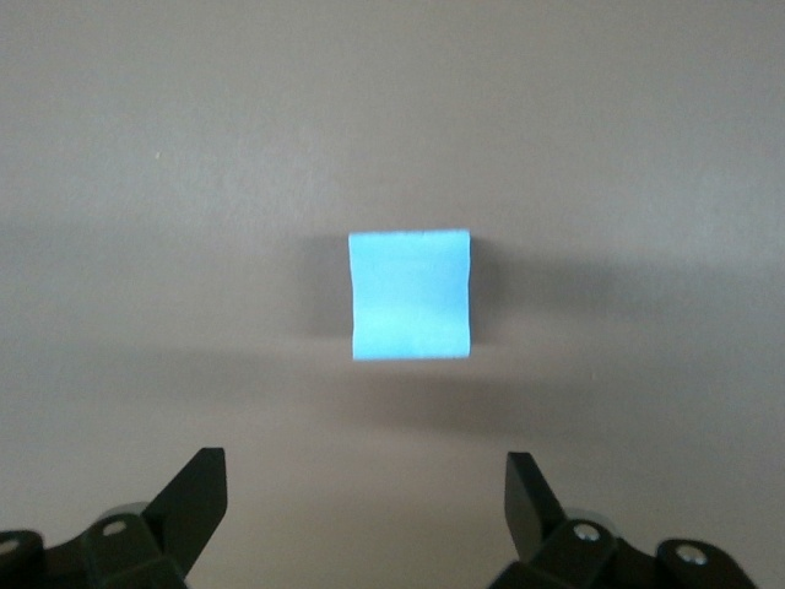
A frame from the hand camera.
**Question:** how wide the light blue block at (410, 275) is? No need to be exact.
**Answer:** 5 cm

**Question:** Can you tell how far the light blue block at (410, 275) is from the camera? No need to be exact.
**Answer:** 23 cm

